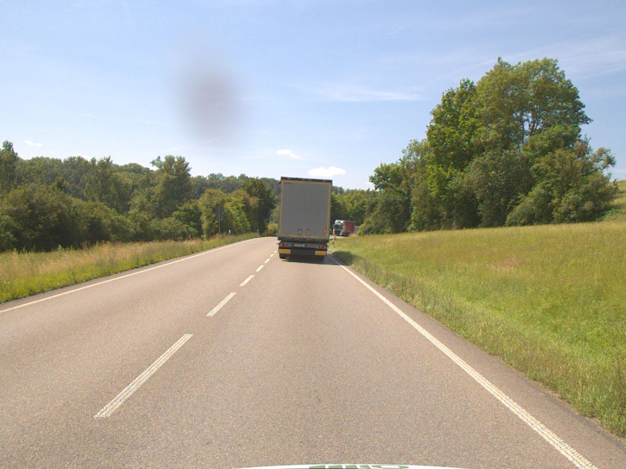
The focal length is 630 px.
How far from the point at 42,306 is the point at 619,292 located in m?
10.6

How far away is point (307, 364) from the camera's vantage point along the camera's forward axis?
711 centimetres

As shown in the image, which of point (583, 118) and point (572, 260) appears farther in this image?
point (583, 118)

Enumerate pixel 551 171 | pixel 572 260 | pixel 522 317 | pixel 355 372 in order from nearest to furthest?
pixel 355 372 < pixel 522 317 < pixel 572 260 < pixel 551 171

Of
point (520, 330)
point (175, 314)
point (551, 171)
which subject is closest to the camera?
point (520, 330)

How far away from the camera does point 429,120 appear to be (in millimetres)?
77849

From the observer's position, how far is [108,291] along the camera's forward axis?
14226 mm

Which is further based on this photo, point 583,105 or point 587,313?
point 583,105

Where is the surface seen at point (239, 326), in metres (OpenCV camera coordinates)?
(-1.15, 1.36, 9.84)

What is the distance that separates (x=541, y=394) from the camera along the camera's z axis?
5.99 metres

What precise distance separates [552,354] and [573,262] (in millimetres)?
12223

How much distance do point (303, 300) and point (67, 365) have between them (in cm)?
698

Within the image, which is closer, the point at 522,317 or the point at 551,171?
the point at 522,317

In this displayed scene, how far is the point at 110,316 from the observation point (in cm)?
1051

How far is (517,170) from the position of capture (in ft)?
232

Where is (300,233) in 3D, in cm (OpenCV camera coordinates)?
(-60, -2, 3046)

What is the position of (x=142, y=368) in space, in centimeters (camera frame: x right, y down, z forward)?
(-182, 136, 677)

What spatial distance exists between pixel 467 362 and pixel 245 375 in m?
2.63

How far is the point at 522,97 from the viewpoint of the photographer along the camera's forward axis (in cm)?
6805

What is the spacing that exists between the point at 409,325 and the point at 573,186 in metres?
48.6

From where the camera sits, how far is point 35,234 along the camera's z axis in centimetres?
7232

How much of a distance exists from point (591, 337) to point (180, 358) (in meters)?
6.41

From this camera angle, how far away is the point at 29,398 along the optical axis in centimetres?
566
